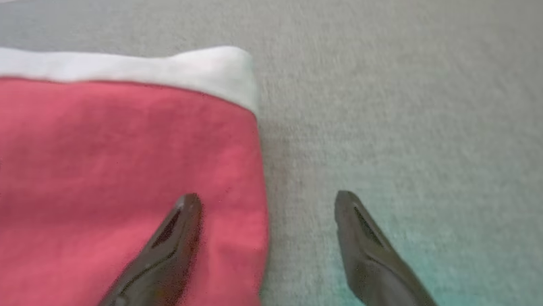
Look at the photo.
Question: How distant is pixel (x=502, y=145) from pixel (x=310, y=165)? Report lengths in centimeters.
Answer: 8

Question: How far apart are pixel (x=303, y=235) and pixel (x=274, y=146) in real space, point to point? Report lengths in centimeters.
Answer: 4

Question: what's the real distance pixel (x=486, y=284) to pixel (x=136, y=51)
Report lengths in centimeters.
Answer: 19

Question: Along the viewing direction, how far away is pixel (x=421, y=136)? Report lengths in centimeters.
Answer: 14

